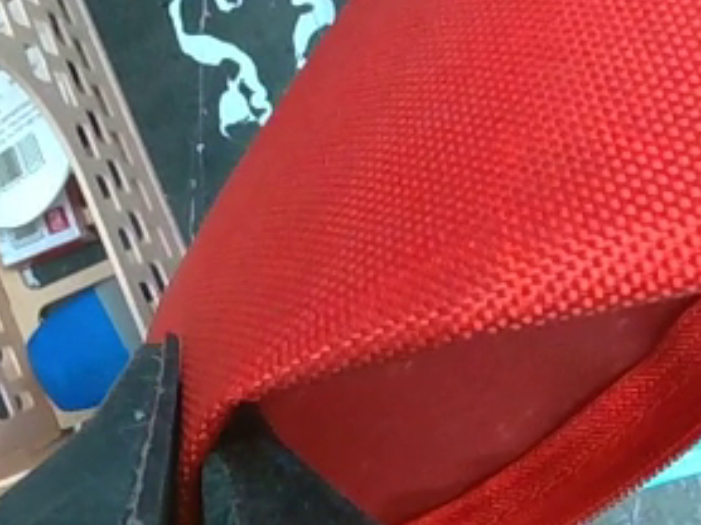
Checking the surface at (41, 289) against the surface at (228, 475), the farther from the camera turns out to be the surface at (41, 289).
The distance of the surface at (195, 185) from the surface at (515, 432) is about 10.4 inches.
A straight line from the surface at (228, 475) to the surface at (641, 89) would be 2.1 inches long.
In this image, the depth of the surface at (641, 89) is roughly 3.8 inches.
